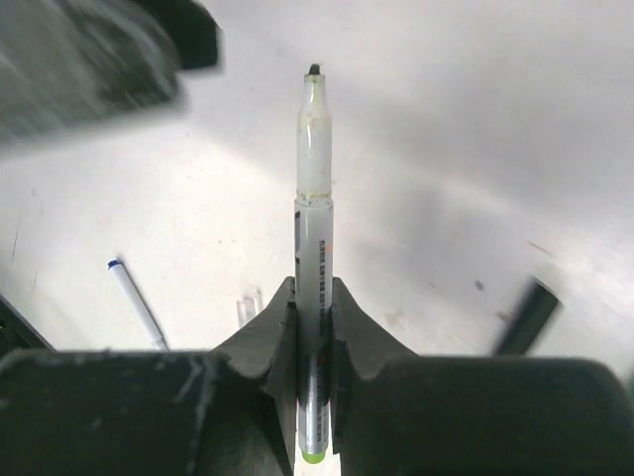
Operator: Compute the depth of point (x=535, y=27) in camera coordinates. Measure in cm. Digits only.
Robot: 16.6
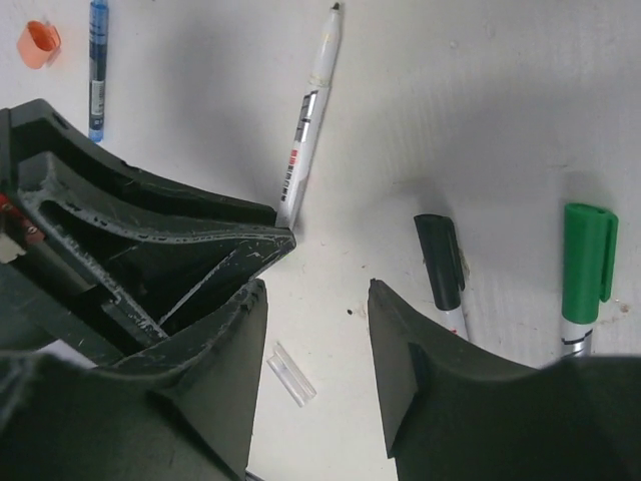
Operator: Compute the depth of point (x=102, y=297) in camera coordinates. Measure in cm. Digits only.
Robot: 14.1
